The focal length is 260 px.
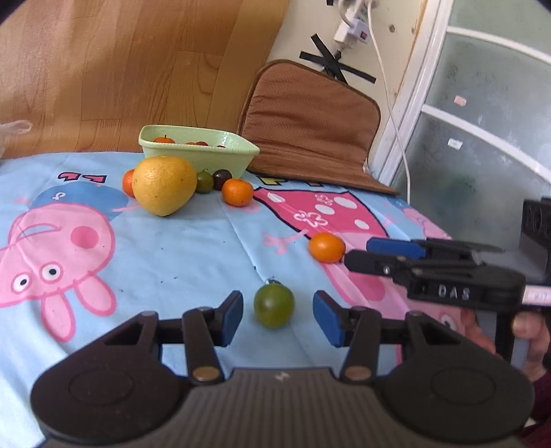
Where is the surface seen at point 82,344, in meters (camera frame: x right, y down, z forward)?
(-0.119, 0.064, 0.108)

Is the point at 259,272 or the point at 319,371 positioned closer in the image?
the point at 319,371

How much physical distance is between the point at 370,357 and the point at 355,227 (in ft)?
0.943

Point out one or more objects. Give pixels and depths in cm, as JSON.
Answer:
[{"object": "green tomato", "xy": [274, 305], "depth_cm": 15.8}]

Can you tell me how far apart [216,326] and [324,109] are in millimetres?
556

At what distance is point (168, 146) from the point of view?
27.1cm

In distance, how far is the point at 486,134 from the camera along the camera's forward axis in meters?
0.413

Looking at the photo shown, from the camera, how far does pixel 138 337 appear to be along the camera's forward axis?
78 millimetres

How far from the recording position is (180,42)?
1.081ft

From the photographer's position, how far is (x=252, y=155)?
1.118ft

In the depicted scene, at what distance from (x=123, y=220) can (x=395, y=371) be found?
0.249 m

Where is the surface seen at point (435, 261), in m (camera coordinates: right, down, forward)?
(0.104, 0.016, 0.153)

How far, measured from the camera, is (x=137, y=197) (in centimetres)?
21.3

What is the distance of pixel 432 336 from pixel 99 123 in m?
0.552

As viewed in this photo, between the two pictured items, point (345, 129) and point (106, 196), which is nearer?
point (106, 196)

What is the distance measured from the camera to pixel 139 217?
0.225 metres

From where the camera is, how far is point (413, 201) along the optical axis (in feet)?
2.088

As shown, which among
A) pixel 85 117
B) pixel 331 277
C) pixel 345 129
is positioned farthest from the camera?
pixel 345 129
